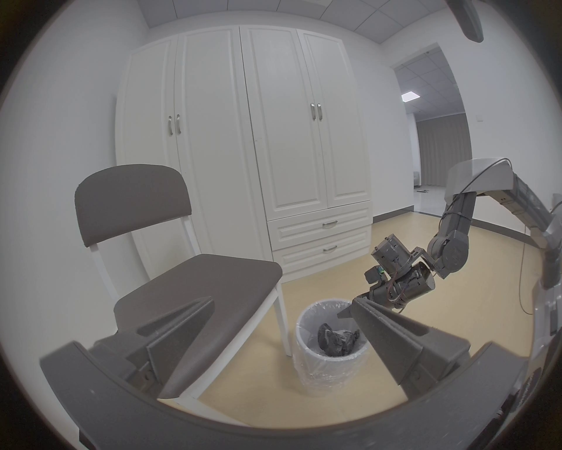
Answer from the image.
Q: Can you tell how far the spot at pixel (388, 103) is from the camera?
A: 146.5 cm.
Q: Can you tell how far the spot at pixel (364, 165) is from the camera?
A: 93.8 cm.
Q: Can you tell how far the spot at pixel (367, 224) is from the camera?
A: 104.7 cm.
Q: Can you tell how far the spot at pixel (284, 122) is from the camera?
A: 74.2 cm.
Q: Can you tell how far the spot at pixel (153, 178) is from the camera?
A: 40.2 cm.
